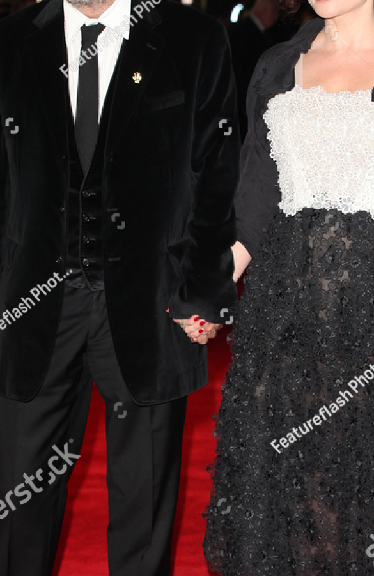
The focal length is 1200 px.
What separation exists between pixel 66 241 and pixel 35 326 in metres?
0.21

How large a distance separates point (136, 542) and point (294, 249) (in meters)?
0.82

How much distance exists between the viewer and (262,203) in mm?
2900

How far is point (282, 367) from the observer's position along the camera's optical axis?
2.77m

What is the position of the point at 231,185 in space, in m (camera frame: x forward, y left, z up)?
(2.81, -0.10, 0.24)

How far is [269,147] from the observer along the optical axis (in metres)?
2.87

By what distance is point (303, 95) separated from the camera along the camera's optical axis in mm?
2786

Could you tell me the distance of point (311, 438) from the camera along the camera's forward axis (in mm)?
2771

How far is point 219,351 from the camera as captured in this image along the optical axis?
22.8 feet

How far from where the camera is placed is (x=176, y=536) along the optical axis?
13.9 ft

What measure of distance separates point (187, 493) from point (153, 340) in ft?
6.61

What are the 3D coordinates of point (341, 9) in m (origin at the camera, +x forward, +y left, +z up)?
(2.70, -0.34, 0.62)

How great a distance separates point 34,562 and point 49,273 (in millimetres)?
705

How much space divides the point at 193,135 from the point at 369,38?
46cm

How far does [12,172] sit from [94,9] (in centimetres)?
41

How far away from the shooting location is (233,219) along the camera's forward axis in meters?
2.85

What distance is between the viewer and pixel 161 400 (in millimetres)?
2819

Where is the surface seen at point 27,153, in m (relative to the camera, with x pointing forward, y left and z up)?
(2.78, 0.36, 0.31)
